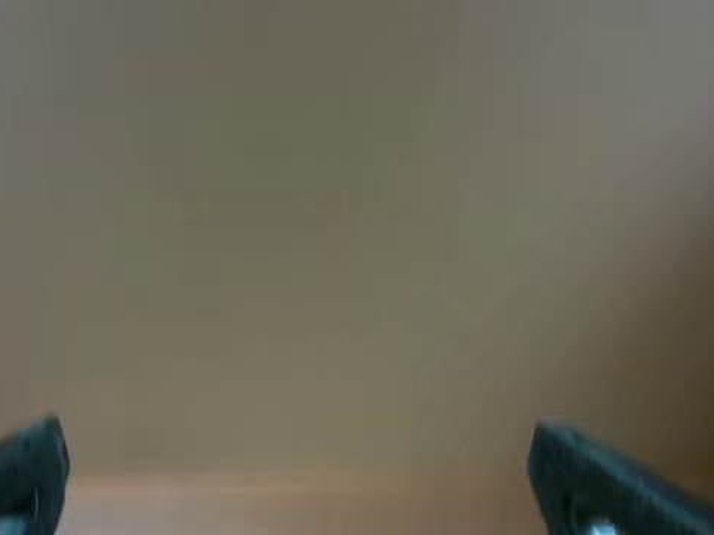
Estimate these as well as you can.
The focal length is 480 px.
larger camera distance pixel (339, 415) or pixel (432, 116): pixel (339, 415)
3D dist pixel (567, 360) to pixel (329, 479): 38.2 cm
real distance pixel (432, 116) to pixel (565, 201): 17.0 cm
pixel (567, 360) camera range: 62.3 cm
